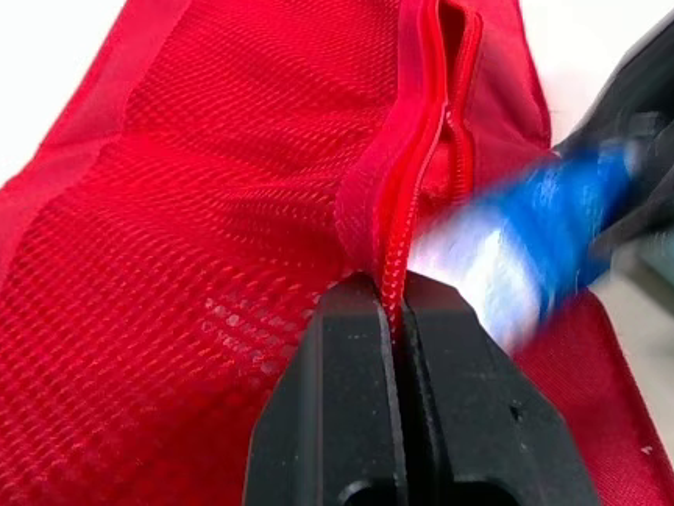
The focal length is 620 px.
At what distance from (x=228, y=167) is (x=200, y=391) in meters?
0.072

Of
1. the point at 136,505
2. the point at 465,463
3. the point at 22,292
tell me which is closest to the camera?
the point at 465,463

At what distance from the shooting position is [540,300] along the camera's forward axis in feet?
0.443

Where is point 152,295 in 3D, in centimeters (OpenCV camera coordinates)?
(-3.8, 0.9, 12.5)

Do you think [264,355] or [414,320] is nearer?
[414,320]

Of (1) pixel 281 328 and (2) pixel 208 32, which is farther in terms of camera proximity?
(2) pixel 208 32

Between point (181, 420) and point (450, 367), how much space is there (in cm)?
5.6

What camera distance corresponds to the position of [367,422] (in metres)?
0.062

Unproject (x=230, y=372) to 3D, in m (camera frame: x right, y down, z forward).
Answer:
(-0.018, 0.020, 0.106)

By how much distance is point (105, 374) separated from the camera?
116mm

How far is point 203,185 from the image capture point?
0.157m

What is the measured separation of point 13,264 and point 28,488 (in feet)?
0.202

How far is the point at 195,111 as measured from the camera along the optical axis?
17.7 cm

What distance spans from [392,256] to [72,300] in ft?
0.269

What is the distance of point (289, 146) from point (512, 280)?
0.066 m

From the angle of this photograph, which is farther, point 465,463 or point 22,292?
point 22,292

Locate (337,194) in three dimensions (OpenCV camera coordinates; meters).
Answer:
(0.000, -0.010, 0.107)

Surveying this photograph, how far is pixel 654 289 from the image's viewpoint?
6.55 inches

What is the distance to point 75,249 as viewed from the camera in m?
0.141

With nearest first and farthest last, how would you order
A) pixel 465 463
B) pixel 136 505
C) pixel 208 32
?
1. pixel 465 463
2. pixel 136 505
3. pixel 208 32

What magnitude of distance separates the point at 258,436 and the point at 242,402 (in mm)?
42

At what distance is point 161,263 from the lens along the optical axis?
0.130 meters

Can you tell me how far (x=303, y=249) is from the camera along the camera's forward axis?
11.3cm
